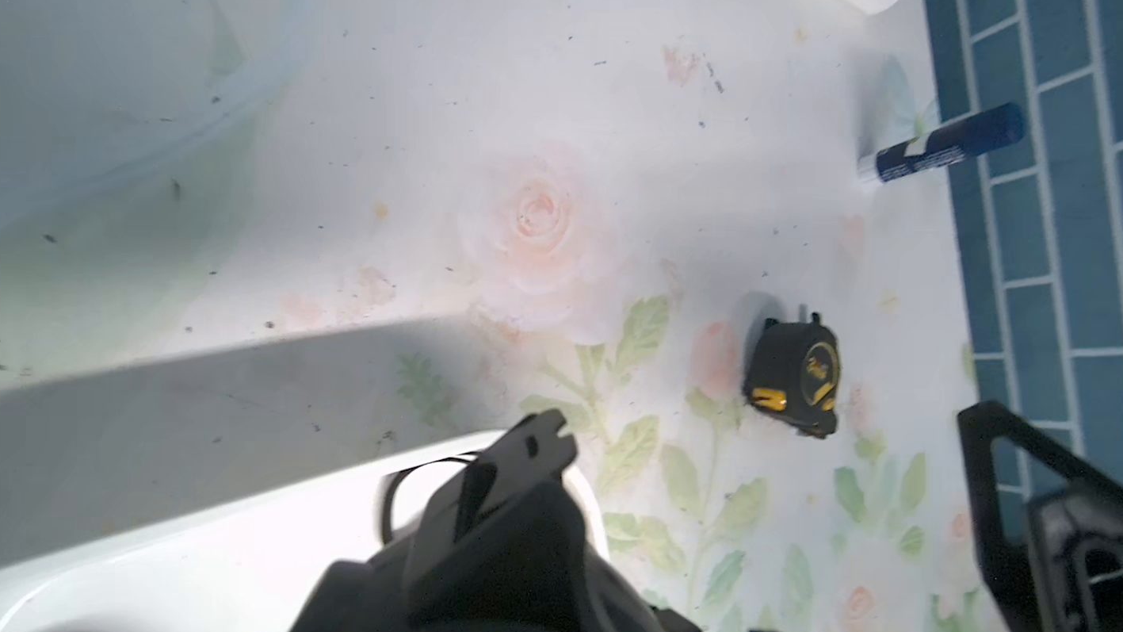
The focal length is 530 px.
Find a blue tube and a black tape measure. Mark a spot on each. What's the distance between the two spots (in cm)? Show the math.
Blue tube: at (990, 131), depth ≈ 34.7 cm
Black tape measure: at (795, 361), depth ≈ 32.4 cm
Offset across the image ≈ 19.7 cm
Depth offset = 34.7 − 32.4 = 2.3 cm
Distance = √(offset across the image² + depth offset²) = √(19.7² + 2.3²) = 19.8 cm
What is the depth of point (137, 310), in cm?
21.3
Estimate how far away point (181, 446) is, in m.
0.217
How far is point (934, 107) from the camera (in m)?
0.484
